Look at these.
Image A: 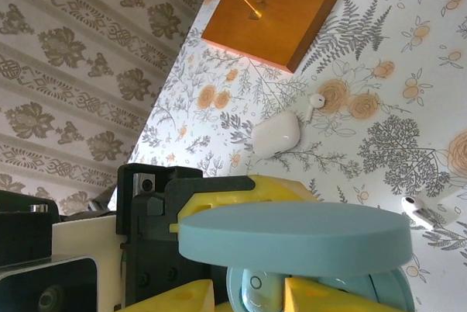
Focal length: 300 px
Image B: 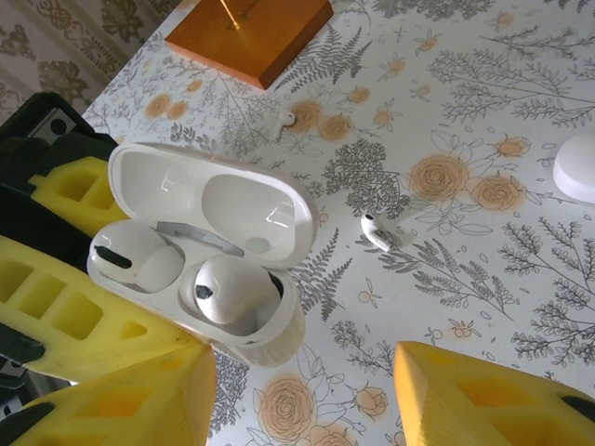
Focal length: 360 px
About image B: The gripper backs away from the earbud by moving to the right.
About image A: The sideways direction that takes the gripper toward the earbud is right.
